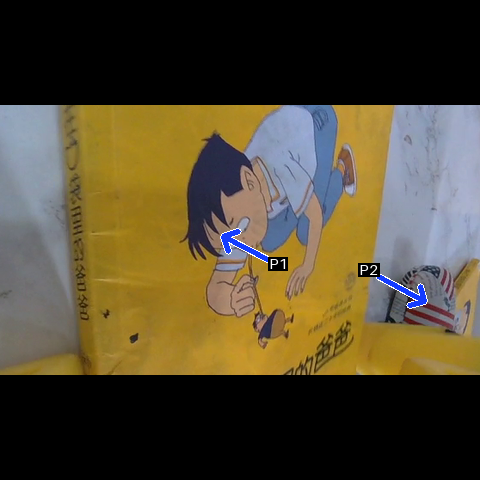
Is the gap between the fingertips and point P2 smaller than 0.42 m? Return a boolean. true
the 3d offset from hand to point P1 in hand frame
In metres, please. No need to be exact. 0.01 left / 0.03 up / 0.03 forward
